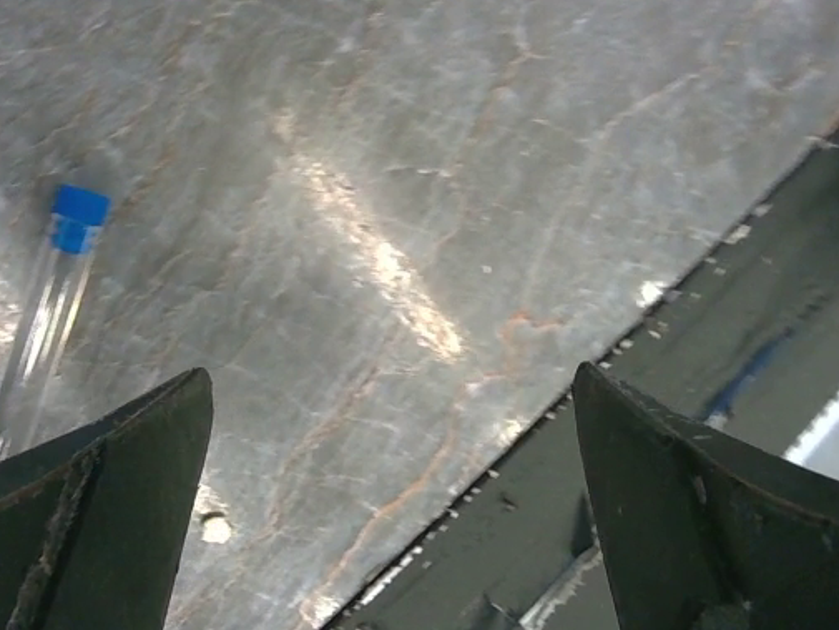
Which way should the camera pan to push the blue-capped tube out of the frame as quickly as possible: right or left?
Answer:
Right
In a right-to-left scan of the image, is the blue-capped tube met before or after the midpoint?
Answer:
After
